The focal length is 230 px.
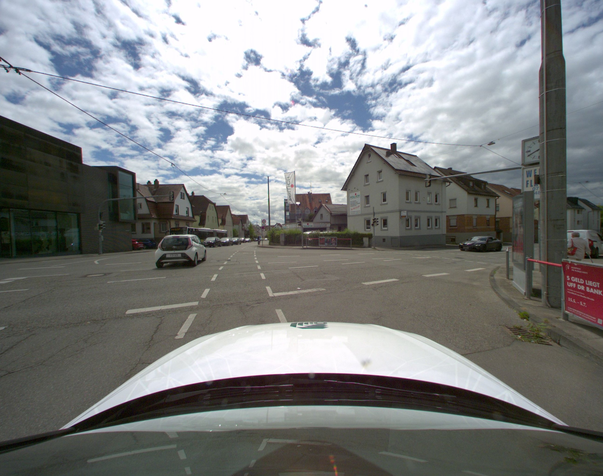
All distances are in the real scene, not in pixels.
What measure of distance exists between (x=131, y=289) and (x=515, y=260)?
34.5 ft

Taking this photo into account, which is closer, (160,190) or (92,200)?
(92,200)

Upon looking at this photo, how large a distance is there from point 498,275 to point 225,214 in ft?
216

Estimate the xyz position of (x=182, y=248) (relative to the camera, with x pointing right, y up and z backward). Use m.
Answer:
(-5.19, -0.48, -9.46)

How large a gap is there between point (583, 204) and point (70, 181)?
112650mm

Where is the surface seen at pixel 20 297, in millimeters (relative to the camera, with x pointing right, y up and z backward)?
(-6512, -1372, -5149)

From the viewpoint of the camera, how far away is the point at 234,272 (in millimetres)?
8346

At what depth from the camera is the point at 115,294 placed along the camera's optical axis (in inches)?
214

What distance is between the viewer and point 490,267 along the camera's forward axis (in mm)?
10930

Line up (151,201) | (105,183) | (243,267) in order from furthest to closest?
(151,201)
(105,183)
(243,267)

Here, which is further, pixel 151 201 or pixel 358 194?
pixel 151 201

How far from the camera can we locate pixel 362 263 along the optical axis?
36.4ft

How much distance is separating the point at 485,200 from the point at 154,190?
176 feet

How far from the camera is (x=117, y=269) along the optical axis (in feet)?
29.5

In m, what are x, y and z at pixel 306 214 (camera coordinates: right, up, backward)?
(0.12, 5.85, -61.06)

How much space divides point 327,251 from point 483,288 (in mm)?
13794

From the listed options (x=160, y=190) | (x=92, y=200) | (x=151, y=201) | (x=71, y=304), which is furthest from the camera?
(x=160, y=190)

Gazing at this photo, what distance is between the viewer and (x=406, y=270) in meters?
9.57

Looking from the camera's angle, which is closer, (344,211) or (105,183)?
(105,183)

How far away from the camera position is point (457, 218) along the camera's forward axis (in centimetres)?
3392

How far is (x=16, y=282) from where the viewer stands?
6.70 metres

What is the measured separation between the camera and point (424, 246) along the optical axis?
25.4m

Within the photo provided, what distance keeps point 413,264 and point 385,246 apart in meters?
15.2
